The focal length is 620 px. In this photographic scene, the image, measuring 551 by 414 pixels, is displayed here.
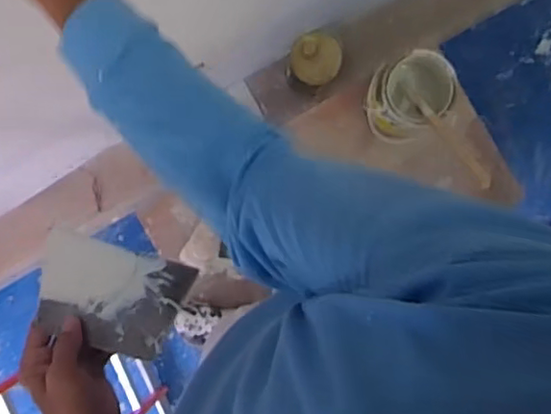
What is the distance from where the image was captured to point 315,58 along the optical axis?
2147 millimetres

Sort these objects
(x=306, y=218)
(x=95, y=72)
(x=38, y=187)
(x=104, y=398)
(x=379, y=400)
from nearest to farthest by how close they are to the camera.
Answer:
(x=379, y=400) < (x=306, y=218) < (x=95, y=72) < (x=104, y=398) < (x=38, y=187)

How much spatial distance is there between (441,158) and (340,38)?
0.728 meters

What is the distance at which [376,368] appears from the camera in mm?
284

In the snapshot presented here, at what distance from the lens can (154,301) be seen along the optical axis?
0.583m

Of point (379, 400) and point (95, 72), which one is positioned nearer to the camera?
point (379, 400)

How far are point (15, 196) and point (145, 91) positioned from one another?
1878 mm

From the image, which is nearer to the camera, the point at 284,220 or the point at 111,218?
the point at 284,220

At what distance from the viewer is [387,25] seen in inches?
87.31

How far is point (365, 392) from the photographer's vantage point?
0.278 meters

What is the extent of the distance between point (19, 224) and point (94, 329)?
1.788 metres

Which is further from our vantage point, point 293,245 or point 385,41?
point 385,41

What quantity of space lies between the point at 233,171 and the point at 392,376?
21.3 centimetres

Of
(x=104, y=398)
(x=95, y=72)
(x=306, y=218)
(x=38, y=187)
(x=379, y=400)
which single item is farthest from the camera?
(x=38, y=187)

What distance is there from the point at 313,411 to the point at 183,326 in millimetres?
1283

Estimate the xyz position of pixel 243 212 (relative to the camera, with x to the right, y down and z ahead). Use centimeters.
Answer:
(-2.2, 0.4, 42.3)

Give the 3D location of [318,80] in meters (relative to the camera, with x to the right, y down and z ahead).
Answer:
(0.150, -0.442, 2.200)

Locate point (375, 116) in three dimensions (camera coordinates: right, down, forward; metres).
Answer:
(0.234, -0.211, 1.486)

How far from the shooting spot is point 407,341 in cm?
28.6

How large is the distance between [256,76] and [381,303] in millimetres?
1966

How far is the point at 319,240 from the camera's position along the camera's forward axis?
0.368m

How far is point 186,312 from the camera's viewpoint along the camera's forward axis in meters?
1.541

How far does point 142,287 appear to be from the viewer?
1.912 ft
